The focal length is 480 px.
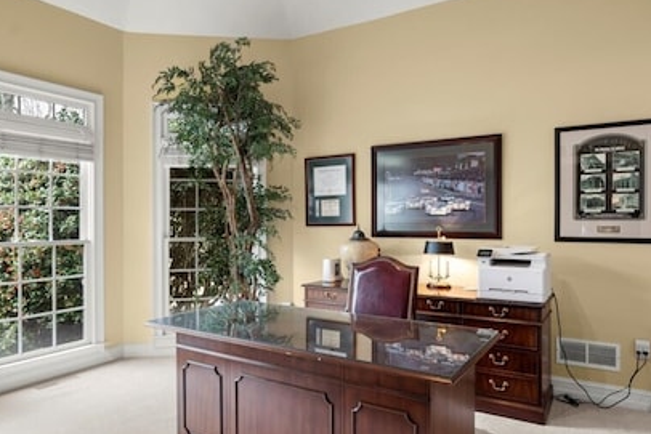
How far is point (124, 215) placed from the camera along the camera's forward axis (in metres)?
4.80

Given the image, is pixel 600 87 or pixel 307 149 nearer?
pixel 600 87

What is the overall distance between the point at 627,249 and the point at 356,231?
6.90 ft

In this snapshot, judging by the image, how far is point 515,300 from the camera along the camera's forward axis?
10.9ft

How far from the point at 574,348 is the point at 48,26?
5110 millimetres

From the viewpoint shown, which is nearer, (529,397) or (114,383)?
(529,397)

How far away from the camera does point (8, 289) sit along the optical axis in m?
4.03

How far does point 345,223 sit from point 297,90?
155 centimetres

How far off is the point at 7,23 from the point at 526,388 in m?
4.87

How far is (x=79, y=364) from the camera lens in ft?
14.4

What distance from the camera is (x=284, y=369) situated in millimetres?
2266

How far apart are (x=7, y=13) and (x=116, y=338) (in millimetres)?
3039

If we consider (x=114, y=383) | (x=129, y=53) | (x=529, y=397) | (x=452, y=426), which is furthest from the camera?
(x=129, y=53)

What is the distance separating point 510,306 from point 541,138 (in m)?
1.39

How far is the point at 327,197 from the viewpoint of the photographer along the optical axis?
192 inches

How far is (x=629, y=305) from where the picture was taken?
11.4 feet

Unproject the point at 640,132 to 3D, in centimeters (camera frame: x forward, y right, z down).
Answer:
(339, 223, -60)

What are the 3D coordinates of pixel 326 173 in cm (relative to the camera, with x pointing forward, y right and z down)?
(488, 1, -44)

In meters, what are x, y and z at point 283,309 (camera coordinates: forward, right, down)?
(2.93, -0.26, 0.57)

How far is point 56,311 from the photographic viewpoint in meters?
4.32

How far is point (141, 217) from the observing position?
483 cm

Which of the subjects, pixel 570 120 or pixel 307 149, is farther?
pixel 307 149

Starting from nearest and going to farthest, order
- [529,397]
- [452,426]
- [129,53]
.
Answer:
[452,426] → [529,397] → [129,53]
